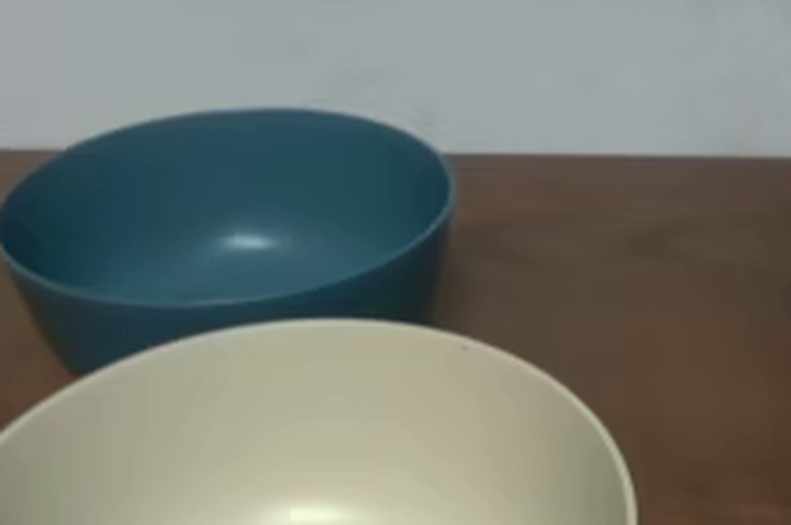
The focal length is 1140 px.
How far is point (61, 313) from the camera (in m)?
0.359
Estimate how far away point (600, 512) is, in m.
0.273
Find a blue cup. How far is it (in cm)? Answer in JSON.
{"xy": [246, 215], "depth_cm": 48.2}
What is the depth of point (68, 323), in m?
0.363
